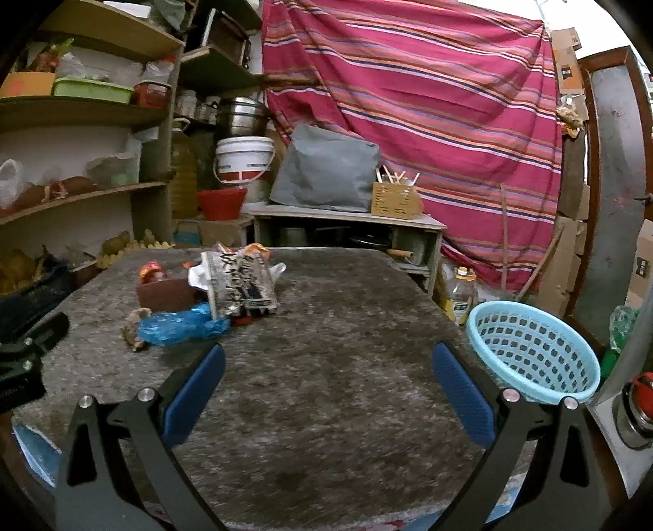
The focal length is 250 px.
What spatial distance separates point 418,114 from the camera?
1073 millimetres

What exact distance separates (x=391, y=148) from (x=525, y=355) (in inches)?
43.86

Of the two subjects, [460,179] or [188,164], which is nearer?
[188,164]

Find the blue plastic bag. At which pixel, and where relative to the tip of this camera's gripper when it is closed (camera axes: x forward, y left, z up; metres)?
(180, 325), offset (0.103, 0.159, -0.024)

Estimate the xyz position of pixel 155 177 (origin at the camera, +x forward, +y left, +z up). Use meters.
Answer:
(0.806, 0.709, 0.376)

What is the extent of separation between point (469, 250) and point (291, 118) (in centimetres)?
124.4

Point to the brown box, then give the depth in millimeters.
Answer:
(165, 295), 296 millimeters

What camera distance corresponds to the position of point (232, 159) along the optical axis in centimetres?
104.9

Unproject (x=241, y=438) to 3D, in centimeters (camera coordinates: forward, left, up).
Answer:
(15.7, 6.8, -13.5)

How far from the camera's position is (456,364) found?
0.277 feet

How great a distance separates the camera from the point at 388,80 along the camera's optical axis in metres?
1.014

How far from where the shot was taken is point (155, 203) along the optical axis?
2.799 feet

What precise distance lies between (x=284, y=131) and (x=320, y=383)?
1.352 m

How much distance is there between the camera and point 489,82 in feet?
2.875

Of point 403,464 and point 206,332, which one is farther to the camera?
point 206,332

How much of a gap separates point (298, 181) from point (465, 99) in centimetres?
102.6

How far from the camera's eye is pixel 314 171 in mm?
988

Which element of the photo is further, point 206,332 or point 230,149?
point 230,149

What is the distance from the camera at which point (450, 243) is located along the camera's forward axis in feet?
4.283
